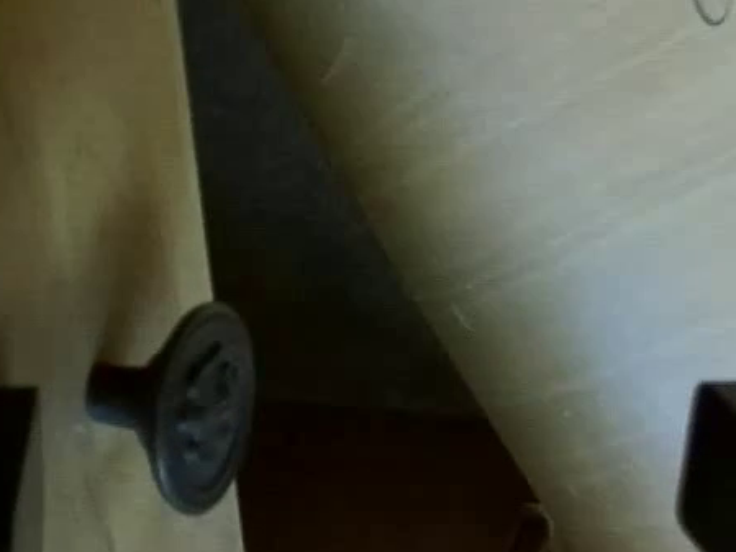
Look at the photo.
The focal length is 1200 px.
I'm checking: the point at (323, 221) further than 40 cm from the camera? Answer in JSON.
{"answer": true}
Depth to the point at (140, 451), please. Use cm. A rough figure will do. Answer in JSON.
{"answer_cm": 20}
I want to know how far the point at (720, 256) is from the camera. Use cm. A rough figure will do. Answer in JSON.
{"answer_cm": 41}
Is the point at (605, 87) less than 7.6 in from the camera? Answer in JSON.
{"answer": false}
